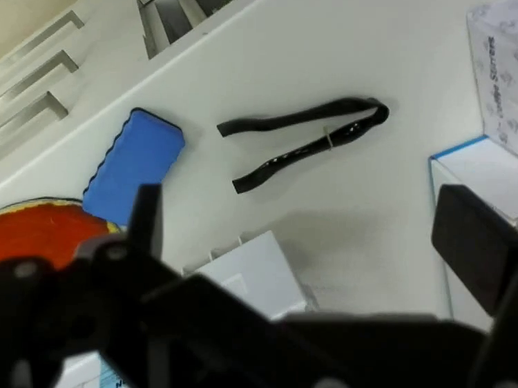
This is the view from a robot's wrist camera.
### Ignore everything else; how wide is the blue sponge? Reply in plain English.
It measures about 54mm.

### Depth reading at the blue sponge? Reply in plain English.
It's about 446mm away.

### Compute the depth of the red paddle in camera coordinates. Reply in plain English.
It's 481mm away.

### How far would I have to move to get from the blue sponge at (x=134, y=166) to the red paddle at (x=33, y=241) in a straight line? Reply in plain English.
129mm or so.

